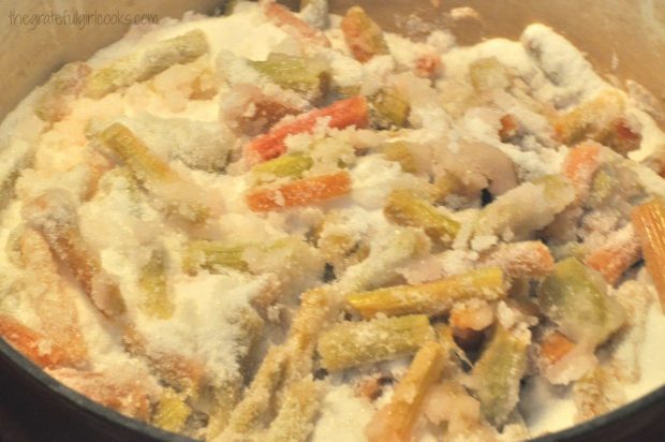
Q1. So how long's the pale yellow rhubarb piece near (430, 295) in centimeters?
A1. Around 5.2 cm

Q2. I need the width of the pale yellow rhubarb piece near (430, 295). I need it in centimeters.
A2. Around 1.0 cm

